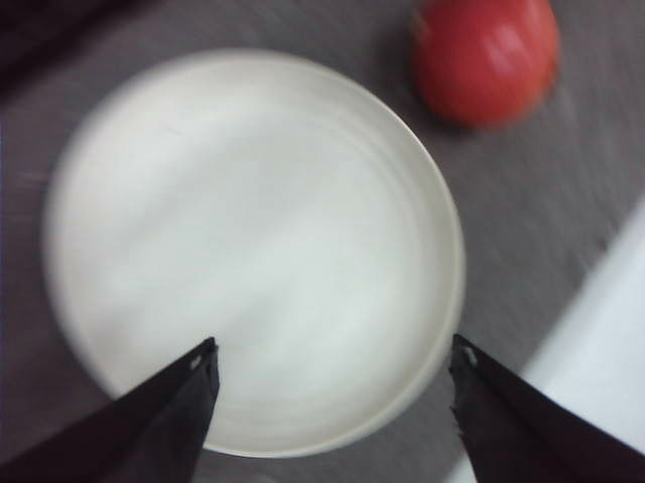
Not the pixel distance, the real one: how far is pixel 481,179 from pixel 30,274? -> 10.2 inches.
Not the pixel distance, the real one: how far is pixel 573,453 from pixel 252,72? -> 9.4 inches.
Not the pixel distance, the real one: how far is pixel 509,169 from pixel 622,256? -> 3.6 inches.
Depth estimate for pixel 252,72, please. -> 10.1 inches.
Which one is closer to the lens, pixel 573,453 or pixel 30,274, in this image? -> Pixel 573,453.
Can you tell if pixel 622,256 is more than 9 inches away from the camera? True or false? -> True.
